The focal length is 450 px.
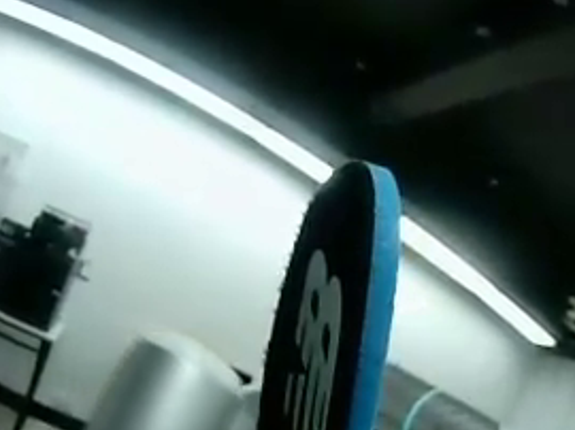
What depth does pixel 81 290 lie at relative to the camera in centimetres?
280.7

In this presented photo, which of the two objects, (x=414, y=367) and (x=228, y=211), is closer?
(x=228, y=211)

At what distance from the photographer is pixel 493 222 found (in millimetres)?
3722

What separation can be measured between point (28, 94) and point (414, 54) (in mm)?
2607

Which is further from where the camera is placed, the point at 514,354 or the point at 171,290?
the point at 514,354

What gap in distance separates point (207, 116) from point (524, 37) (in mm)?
2228

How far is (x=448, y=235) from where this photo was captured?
3582 millimetres

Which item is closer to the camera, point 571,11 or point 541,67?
point 571,11

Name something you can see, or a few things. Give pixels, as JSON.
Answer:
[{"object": "insole", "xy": [329, 375]}]

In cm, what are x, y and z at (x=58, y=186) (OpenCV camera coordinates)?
(-154.9, -28.5, 281.4)

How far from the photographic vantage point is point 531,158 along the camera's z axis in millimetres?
3007

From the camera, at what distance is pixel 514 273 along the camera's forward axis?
3765 mm

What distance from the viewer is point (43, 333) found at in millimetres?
2287

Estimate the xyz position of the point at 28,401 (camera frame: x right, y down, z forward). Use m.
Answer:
(-1.818, 1.128, 2.532)

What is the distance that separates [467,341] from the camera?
3.962 meters

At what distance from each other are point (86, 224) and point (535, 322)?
3907 millimetres

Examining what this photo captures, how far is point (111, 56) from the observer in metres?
2.700

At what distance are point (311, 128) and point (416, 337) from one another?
6.603 ft
